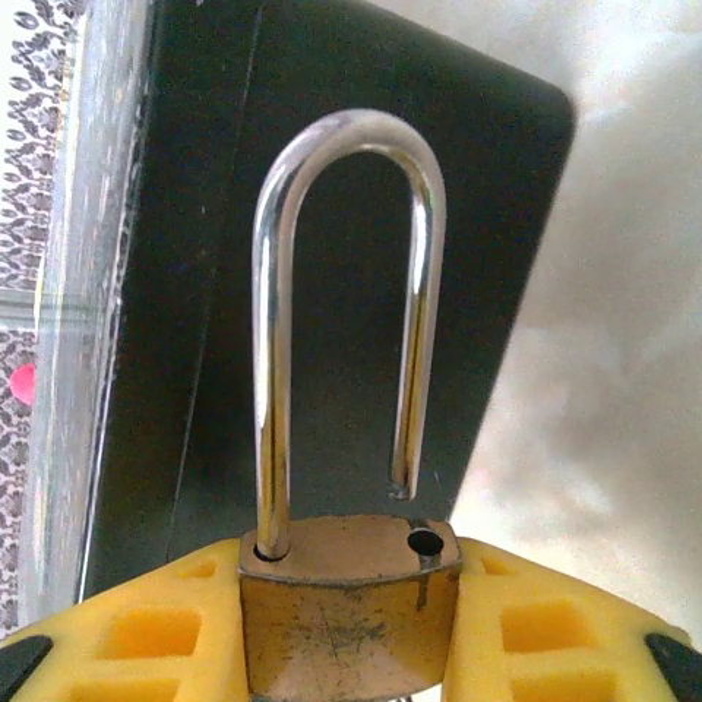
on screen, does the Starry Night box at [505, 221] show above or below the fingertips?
above
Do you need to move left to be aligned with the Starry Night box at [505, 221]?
no
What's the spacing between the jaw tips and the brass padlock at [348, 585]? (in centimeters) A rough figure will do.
about 2 cm
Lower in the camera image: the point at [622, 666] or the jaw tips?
the point at [622, 666]
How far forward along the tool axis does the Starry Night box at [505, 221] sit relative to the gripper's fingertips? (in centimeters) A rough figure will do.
about 5 cm
